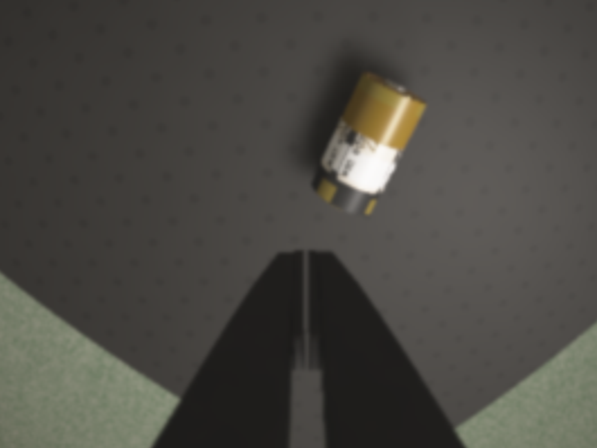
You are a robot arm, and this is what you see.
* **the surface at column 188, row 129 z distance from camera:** 0.26 m
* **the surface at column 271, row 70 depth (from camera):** 0.24 m
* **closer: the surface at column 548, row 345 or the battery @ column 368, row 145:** The battery @ column 368, row 145
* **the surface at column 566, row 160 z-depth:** 0.27 m
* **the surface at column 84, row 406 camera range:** 1.33 m
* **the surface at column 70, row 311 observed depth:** 0.31 m
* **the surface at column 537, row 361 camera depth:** 0.34 m
